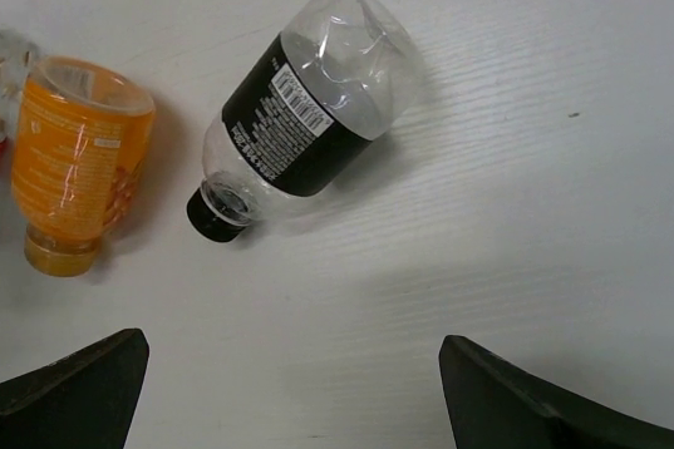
Prompt: Is the black-labelled bottle at (333, 82) further left than the gripper is? Answer in JSON.
Response: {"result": false}

Prompt: With a tolerance of 1.2 inches, is the gripper pointed at the black label at (283, 132)? Answer in JSON.
Response: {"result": true}

Prompt: After going 6 inches forward, am I still short of the black-labelled bottle at (333, 82)? Answer in JSON.
Response: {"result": false}

Prompt: Lateral shift needed to align the end effector with the orange bottle at (84, 126) in inches? Round it. Answer in JSON. Count right as positive.
Response: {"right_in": -4}

